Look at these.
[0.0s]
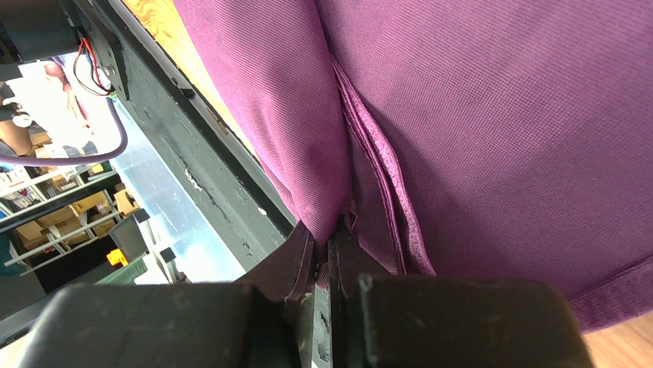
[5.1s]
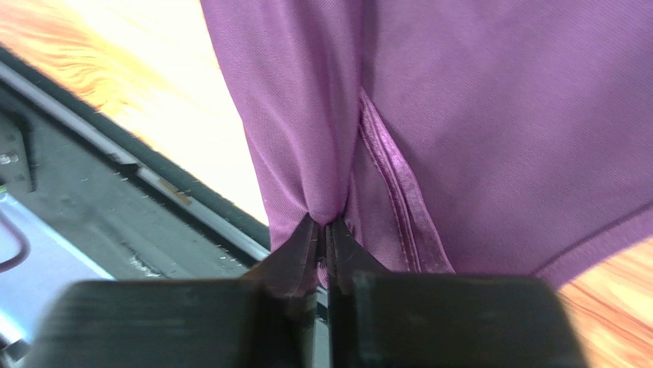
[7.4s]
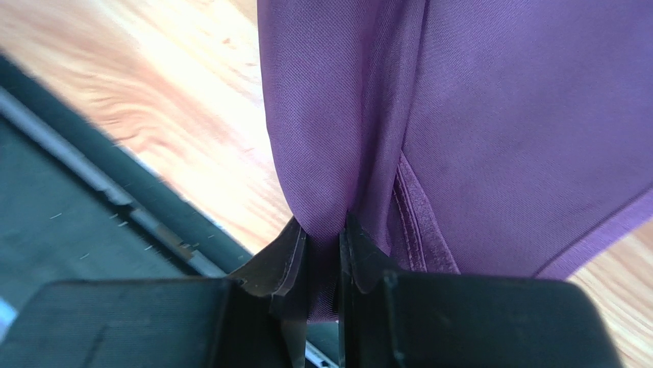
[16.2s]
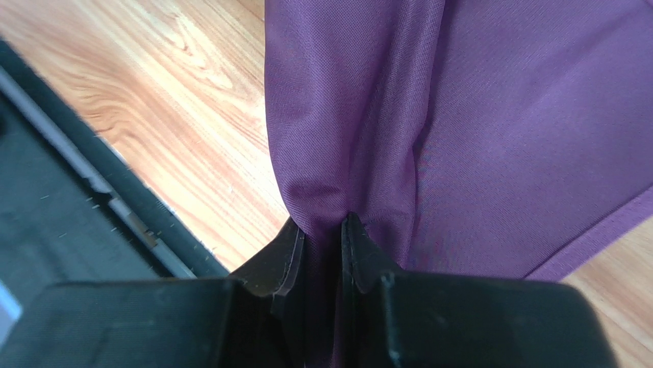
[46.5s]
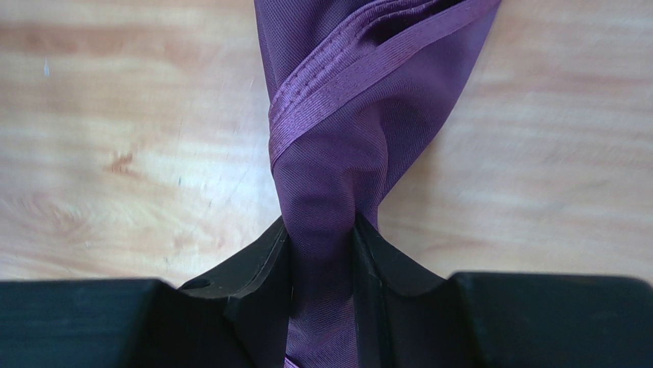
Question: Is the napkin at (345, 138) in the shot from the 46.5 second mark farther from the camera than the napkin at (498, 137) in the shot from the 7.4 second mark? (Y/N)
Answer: N

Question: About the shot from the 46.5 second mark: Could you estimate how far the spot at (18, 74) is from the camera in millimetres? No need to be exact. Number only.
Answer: 176

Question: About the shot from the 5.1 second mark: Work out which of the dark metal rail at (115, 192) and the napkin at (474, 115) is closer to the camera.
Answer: napkin

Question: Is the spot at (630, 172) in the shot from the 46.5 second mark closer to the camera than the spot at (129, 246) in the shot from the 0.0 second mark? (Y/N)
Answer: Y

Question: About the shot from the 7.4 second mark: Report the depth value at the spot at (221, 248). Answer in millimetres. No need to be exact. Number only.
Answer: 199

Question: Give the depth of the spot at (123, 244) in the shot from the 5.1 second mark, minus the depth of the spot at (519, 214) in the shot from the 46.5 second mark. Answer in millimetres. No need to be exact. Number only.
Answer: 117

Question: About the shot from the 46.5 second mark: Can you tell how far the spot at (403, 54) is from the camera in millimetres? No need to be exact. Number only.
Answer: 107

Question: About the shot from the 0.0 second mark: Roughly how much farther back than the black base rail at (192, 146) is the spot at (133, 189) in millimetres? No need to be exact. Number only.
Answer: 450

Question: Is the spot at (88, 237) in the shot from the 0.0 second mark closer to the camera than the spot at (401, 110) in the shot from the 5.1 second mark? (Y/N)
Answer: N

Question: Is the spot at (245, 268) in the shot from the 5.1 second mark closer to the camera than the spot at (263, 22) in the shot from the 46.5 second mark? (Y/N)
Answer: N

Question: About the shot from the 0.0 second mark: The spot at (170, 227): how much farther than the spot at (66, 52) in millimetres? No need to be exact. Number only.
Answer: 218

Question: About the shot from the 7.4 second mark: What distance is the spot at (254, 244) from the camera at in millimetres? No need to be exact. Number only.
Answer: 173

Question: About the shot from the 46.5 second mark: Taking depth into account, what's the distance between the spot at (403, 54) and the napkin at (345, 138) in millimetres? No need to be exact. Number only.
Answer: 33

